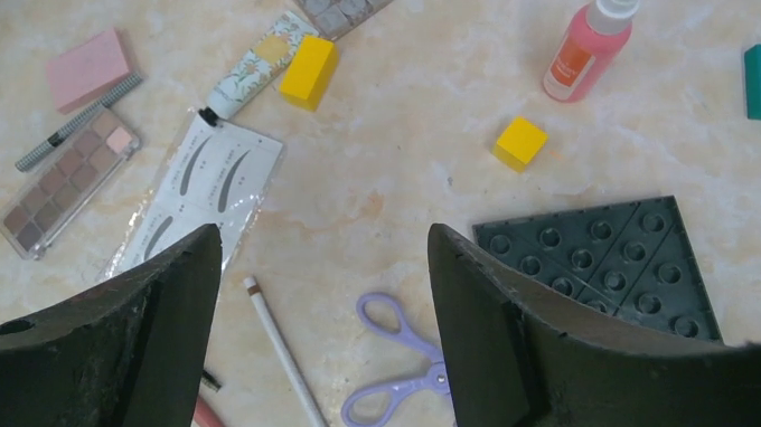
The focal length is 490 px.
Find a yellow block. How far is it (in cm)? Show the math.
Location: (311, 68)
Endpoints: (294, 104), (326, 40)
Apparent size = √((326 − 294)² + (104 − 40)²) = 72 px
Real size ≈ 5.5 cm
Depth = focal length × real size ÷ apparent size = 490 × 5.5 ÷ 72 = 37.4 cm
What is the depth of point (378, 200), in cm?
35.1
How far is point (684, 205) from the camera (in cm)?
31.5
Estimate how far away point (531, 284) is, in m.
0.10
